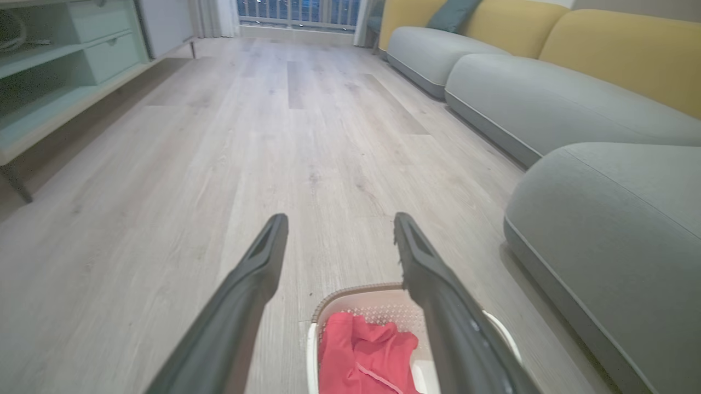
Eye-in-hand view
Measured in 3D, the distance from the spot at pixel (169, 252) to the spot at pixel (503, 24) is 8 feet.
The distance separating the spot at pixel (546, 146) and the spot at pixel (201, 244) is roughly 4 feet.
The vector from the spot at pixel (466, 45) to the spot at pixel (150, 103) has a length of 7 feet.
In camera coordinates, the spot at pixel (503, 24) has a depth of 7 feet.
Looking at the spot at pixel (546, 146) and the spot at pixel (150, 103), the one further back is the spot at pixel (150, 103).
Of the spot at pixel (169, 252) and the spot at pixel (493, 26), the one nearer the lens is the spot at pixel (169, 252).
